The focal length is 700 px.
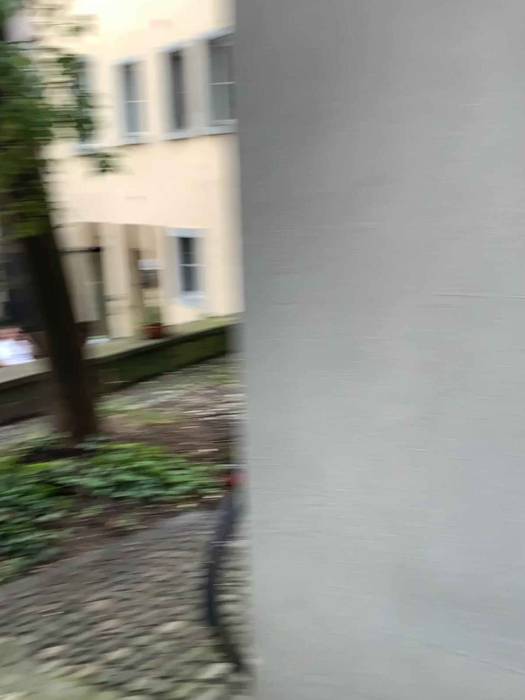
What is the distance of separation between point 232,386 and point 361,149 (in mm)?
663

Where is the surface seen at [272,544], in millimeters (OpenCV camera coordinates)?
(25, 507, 1833)

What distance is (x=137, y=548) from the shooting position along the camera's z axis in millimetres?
3553

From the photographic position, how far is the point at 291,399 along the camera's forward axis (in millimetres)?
1712

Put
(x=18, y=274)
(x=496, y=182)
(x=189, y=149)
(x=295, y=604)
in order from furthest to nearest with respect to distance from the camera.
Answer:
(x=18, y=274) → (x=295, y=604) → (x=189, y=149) → (x=496, y=182)

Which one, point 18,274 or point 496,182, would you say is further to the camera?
point 18,274

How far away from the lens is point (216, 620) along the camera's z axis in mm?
2007

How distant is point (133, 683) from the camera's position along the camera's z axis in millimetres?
2389

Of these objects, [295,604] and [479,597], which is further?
[295,604]

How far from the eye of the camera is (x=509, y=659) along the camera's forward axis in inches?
62.4

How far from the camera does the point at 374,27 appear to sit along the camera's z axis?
1416mm

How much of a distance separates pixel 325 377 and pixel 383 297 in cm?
24

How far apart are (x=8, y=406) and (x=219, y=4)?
3790 millimetres

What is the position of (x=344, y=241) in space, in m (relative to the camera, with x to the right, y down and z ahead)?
(0.18, -0.24, 1.55)

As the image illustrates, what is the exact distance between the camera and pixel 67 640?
271 centimetres

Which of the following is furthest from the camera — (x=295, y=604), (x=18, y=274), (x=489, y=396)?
(x=18, y=274)

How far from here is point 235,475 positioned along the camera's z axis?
1.84m

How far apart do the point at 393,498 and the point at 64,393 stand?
145 inches

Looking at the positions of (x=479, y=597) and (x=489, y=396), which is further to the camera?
(x=479, y=597)

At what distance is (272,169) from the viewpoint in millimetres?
1600

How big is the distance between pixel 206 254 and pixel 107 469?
122 inches

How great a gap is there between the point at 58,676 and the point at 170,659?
0.39 m

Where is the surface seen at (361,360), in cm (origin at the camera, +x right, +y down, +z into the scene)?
(22, 2, 160)
